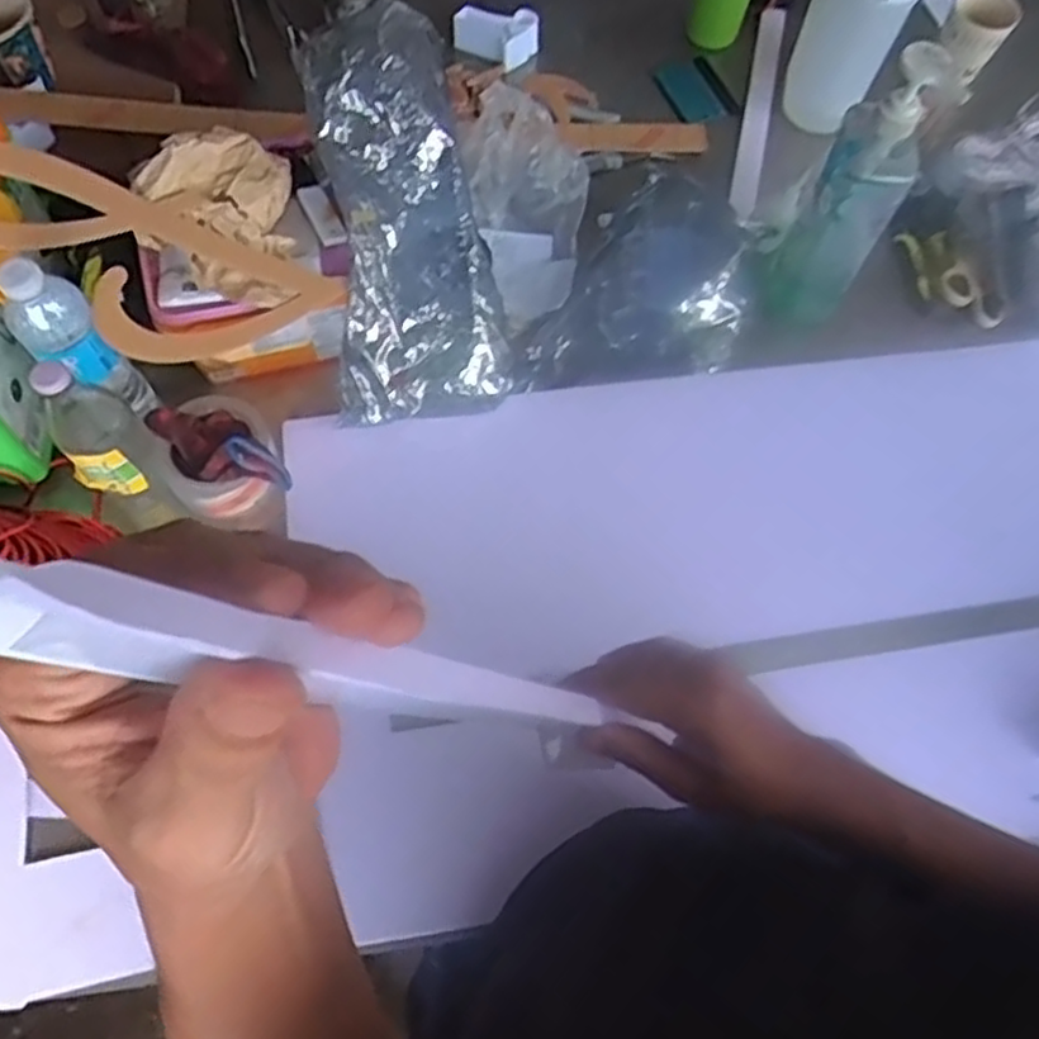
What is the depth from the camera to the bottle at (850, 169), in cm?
75.2
